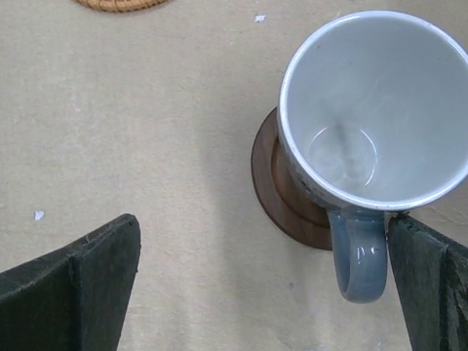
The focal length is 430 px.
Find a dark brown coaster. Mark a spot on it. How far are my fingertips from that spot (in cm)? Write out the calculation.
Where the fingertips would meet: pixel (263, 223), depth ~ 15.0 cm
Dark brown coaster: pixel (298, 216), depth ~ 21.8 cm
Forward = object depth - fingertip depth = 21.8 - 15.0 = 6.8 cm
Right of the fingertips ~ 1.7 cm
Down from the fingertips ~ 0.4 cm
Distance = sqrt(forward**2 + right**2 + down**2) = sqrt(6.8**2 + 1.7**2 + 0.4**2) = 7.0 cm
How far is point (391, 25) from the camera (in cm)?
14.5
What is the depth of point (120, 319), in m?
0.130
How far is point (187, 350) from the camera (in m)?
0.211
